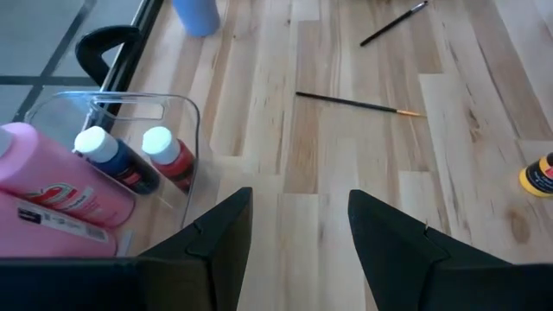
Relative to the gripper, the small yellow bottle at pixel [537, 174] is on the right.
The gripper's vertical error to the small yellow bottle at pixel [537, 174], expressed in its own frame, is 5.2 cm down.
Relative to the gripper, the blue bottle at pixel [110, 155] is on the left.
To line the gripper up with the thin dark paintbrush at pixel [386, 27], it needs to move 14.9 cm to the right.
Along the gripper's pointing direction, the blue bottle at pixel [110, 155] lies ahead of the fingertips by 14.1 cm.
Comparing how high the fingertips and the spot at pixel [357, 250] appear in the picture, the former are higher.
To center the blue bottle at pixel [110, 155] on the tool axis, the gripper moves 16.3 cm to the left and 2.8 cm down.
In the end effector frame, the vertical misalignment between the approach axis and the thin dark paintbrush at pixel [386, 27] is 9.7 cm up.
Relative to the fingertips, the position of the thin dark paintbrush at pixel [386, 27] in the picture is higher.
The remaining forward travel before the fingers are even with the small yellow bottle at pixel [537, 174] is 15.4 cm.
